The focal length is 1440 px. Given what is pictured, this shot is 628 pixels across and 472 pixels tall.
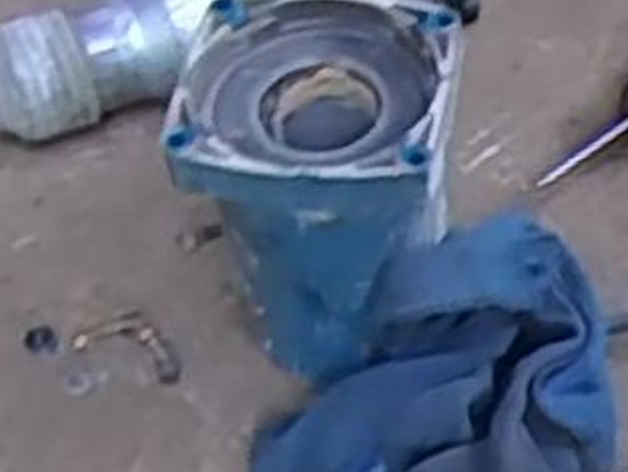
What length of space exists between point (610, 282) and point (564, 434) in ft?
0.377

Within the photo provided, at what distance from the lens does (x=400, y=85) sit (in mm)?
502

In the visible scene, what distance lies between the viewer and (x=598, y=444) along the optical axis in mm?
519

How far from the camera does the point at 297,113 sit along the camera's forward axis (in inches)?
20.72

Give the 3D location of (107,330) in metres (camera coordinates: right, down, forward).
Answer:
(-0.082, 0.038, 0.581)

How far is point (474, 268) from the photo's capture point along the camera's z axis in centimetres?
50.2

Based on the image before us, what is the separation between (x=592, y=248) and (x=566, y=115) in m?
0.088

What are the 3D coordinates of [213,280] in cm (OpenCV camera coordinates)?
(-4.2, 1.9, 60.5)

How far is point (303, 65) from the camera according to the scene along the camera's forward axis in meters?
0.514

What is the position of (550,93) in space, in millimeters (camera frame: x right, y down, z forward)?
(114, -68, 690)

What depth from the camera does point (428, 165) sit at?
46.1 cm

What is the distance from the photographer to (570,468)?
19.68 inches

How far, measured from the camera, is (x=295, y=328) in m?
0.535

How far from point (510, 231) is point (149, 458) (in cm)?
15.8

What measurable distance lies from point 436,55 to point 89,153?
22.1 centimetres

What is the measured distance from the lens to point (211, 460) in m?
0.536
